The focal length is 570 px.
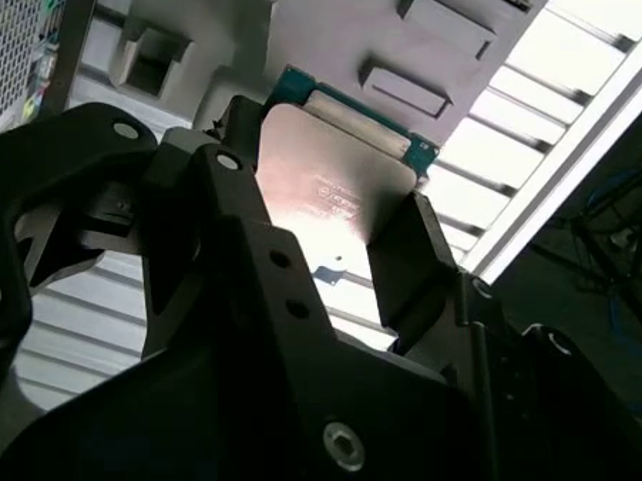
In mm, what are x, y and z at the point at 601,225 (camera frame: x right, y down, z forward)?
(679, -38, 1413)

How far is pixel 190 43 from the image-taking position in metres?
0.325

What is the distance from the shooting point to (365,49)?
1.115 ft

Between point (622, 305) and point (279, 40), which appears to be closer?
point (279, 40)

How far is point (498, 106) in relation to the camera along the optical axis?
1.233 ft

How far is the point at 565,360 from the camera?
109 mm

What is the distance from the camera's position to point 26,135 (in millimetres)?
88

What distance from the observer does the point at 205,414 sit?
2.65 inches

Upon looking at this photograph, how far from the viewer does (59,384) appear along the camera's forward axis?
0.519 m

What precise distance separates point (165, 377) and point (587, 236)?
138.1cm

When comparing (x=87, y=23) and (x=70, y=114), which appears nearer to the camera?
(x=70, y=114)

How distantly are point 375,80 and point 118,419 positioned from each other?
0.307 metres

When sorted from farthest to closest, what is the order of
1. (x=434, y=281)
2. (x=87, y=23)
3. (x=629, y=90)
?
(x=629, y=90), (x=87, y=23), (x=434, y=281)

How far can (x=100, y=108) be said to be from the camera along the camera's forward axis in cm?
10.5

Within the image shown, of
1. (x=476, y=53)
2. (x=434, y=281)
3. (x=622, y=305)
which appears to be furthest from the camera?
(x=622, y=305)

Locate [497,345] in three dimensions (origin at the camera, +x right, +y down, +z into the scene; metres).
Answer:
(0.030, 0.018, 0.099)

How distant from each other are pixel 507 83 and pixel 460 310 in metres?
0.295

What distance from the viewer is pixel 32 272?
90mm

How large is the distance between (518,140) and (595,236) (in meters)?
1.165

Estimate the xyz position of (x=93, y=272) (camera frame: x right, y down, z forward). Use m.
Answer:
(-0.181, 0.026, 0.440)

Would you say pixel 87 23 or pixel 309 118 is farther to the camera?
pixel 87 23

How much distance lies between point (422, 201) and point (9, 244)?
0.103 m
